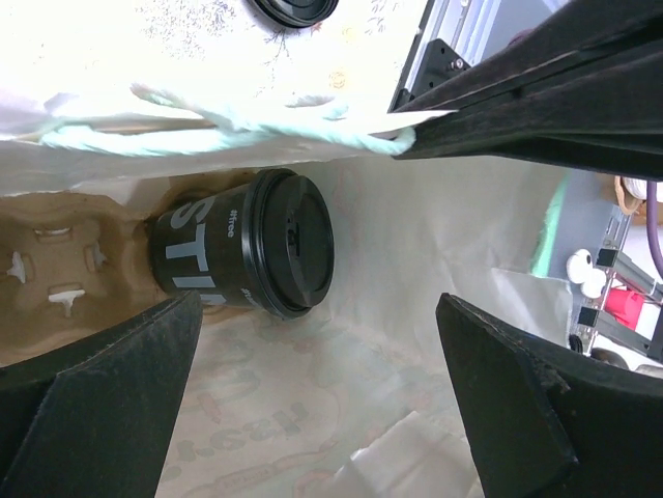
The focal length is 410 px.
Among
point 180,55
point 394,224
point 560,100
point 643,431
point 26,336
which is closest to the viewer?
point 643,431

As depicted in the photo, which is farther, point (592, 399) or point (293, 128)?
point (293, 128)

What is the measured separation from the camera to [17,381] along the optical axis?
2.65 inches

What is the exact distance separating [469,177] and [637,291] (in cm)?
86.4

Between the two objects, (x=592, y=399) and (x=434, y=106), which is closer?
(x=592, y=399)

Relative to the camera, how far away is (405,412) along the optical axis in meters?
0.173

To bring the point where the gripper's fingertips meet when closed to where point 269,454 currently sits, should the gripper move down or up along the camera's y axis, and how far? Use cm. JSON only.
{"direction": "down", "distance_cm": 6.4}

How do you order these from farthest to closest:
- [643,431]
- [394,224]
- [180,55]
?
1. [180,55]
2. [394,224]
3. [643,431]

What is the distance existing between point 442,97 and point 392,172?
0.102m

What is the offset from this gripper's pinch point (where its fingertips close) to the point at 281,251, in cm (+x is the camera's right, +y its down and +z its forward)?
(-2.1, -1.9, 6.2)

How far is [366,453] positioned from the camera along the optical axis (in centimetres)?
15.4

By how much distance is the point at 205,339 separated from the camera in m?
0.274

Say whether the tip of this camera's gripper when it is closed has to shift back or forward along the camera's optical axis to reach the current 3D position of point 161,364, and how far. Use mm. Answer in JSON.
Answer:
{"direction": "back", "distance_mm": 36}

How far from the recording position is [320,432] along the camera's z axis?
17.3 centimetres

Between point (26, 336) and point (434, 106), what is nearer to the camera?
point (434, 106)

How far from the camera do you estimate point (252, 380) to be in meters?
0.222

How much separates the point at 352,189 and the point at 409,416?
0.406 ft

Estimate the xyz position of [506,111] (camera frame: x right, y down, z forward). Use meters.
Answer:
(0.040, -0.030, 0.087)

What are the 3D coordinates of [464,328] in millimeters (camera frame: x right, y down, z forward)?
(42, 23, 122)

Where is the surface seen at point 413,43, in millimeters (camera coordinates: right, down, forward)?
(94, -219, 421)

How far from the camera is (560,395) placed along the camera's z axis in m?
0.073

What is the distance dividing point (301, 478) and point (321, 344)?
0.338 feet

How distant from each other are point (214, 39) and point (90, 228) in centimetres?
17.3

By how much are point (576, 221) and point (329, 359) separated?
22.79 inches

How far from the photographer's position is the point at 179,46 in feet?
0.998

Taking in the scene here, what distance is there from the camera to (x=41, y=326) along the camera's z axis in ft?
0.870

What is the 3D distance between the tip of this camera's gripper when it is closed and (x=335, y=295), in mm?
122
